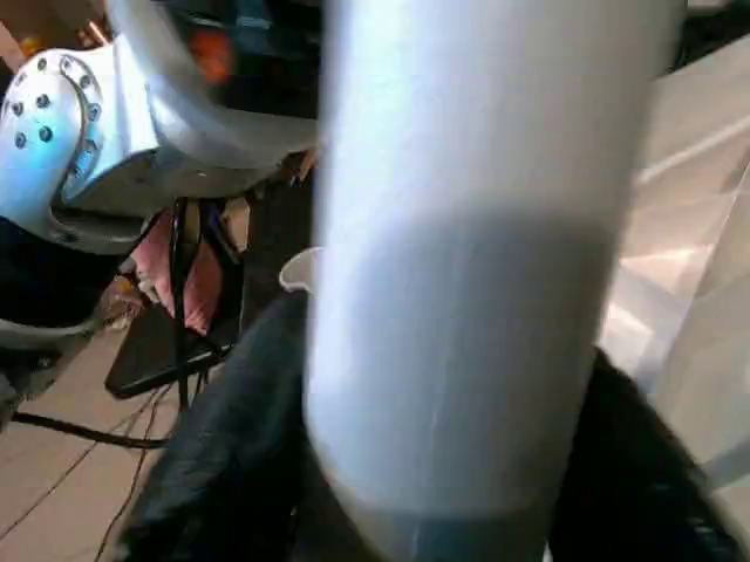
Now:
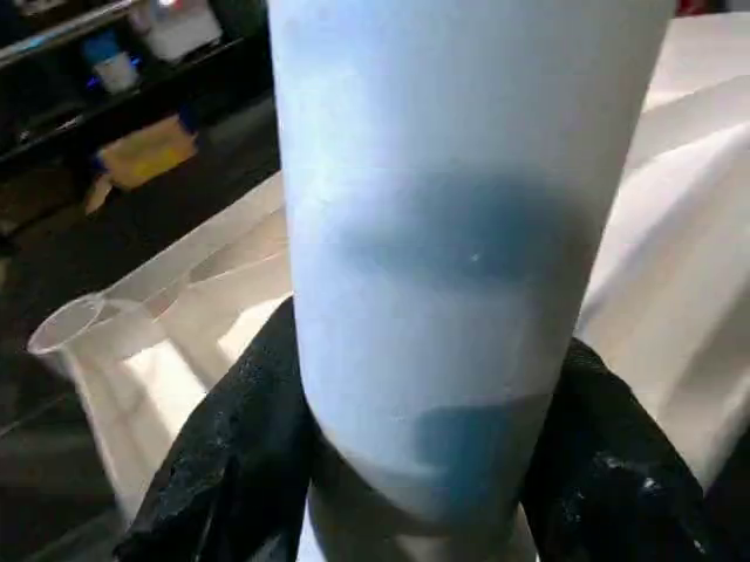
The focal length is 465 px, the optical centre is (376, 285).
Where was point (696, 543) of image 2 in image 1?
on the gripper
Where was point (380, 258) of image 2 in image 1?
moved
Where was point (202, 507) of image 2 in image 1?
on the gripper
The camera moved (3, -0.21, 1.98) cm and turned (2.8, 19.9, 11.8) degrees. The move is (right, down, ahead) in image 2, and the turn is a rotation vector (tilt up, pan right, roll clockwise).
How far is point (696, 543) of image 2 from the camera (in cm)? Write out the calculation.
In image 1: it moves with the camera, so can't triangulate
Depth by eye ~ 5.4 cm
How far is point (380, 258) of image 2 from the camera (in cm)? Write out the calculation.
In image 1: it moved, so can't triangulate
Depth by eye ~ 5.4 cm
